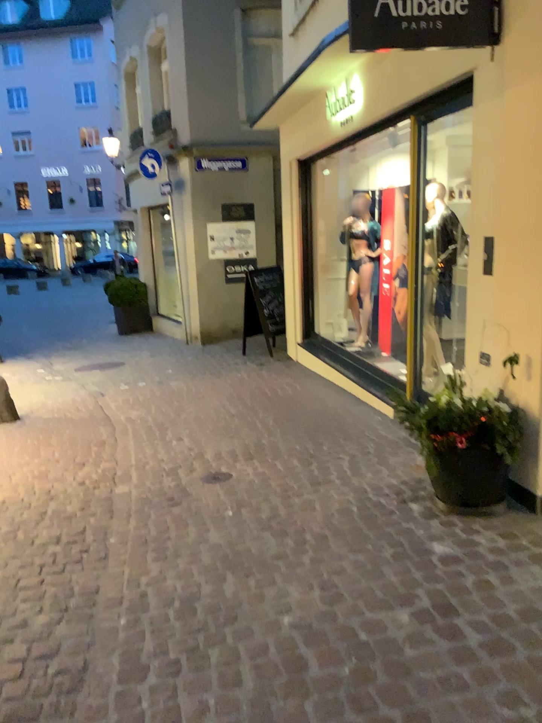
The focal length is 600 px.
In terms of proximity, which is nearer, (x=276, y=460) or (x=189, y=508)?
(x=189, y=508)

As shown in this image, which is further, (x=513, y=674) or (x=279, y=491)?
(x=279, y=491)

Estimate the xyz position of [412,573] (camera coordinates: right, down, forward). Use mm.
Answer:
(587, 906, 2469)

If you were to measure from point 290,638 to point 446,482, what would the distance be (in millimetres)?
1310

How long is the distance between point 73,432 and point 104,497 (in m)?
1.54

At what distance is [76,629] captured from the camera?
2238 mm

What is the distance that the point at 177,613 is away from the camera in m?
2.32

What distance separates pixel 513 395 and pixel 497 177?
3.64 feet

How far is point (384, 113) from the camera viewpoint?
4.48 metres

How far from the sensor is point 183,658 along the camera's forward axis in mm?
2037

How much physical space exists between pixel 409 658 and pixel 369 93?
390 centimetres

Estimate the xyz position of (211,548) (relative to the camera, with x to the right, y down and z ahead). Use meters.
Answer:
(-0.28, 0.92, 2.84)

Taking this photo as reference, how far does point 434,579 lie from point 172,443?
2.57m

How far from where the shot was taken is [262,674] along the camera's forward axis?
6.29 feet

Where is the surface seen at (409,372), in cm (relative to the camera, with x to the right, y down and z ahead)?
(108, 15, 463)

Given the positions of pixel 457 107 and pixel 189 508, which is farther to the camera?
pixel 457 107

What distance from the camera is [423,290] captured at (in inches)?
172

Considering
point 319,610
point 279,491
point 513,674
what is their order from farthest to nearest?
point 279,491 > point 319,610 > point 513,674

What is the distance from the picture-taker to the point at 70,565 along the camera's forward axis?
2748 millimetres

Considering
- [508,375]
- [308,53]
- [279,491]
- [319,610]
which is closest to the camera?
[319,610]

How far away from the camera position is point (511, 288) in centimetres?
303

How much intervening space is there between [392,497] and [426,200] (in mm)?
2166

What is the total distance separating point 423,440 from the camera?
10.3ft
